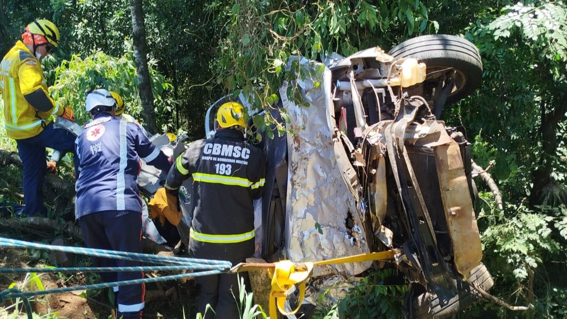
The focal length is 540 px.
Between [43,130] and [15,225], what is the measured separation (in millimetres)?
888

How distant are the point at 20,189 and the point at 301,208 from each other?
3.49 metres

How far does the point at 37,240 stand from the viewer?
4871mm

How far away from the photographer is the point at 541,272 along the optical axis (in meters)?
4.47

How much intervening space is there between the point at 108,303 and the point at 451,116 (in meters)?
3.46

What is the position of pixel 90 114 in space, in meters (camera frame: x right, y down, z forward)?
(-1.59, -0.37, 4.44)

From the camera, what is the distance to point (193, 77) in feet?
25.6

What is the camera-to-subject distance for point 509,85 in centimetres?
469

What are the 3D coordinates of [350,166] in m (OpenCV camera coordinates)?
(0.42, 0.04, 3.39)

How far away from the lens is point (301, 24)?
380 cm

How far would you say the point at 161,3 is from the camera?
7219mm

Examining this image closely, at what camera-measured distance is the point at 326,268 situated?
374 centimetres

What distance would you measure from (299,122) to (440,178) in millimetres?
1194

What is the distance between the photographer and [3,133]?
7488 mm

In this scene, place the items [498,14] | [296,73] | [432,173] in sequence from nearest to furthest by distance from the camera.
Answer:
[432,173] → [296,73] → [498,14]

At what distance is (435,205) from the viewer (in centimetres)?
306

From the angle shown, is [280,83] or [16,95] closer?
[280,83]

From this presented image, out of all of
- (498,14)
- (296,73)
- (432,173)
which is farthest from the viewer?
(498,14)

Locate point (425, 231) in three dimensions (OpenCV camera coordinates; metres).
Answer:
(0.79, 0.40, 2.98)

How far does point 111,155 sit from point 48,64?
145 inches

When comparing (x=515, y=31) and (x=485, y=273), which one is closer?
(x=485, y=273)

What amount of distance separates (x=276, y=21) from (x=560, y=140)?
10.4ft

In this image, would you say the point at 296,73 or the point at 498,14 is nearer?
the point at 296,73
